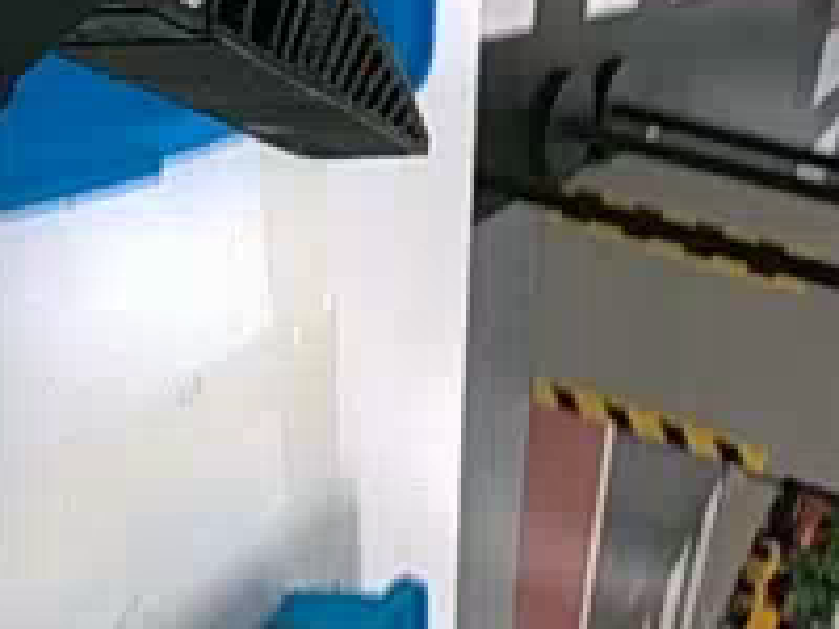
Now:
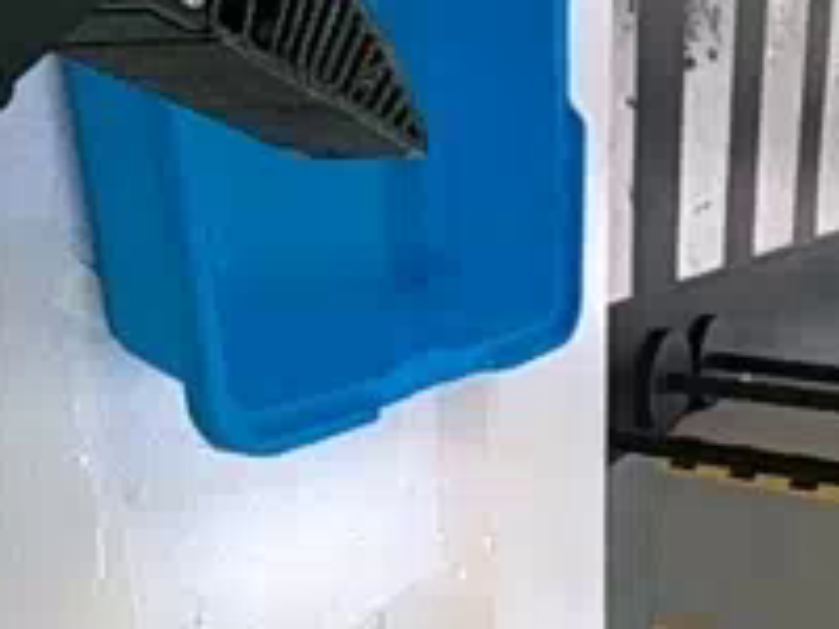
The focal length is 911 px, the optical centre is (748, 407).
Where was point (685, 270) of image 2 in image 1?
[596, 5]
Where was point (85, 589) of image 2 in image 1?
out of view
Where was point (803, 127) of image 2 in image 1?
out of view
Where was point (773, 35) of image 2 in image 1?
out of view
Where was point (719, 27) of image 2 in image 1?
out of view
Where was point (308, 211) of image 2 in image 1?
out of view
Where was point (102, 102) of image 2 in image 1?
out of view
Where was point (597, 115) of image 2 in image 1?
out of view
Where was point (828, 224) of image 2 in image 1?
out of view
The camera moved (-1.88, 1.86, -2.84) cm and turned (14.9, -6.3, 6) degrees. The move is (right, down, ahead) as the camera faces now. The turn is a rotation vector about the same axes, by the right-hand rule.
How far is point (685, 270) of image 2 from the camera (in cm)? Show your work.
In image 1: (596, 5)
Lens distortion: small
With the camera's turn undone = (596, 5) rotated by (-14.9, 6.3, -6) degrees = (679, 278)
Shift in y = 278 - 270 = 8 px, too small to triangulate
Depth ~ 285.0 cm
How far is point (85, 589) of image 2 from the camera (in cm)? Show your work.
In image 1: out of view, so can't triangulate
Depth ~ 32.5 cm
